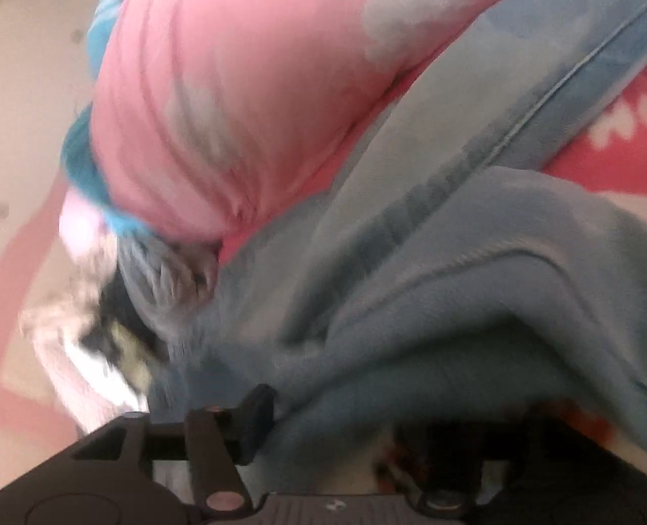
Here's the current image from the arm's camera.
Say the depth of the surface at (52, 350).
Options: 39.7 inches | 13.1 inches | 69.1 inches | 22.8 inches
22.8 inches
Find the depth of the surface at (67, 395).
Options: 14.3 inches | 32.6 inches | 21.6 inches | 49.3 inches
21.6 inches
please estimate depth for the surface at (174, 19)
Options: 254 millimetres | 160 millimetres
254 millimetres
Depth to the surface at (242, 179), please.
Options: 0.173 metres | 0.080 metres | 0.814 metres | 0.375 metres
0.375 metres
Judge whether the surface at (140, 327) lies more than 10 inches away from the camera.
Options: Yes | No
Yes
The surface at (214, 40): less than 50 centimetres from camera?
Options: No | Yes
Yes
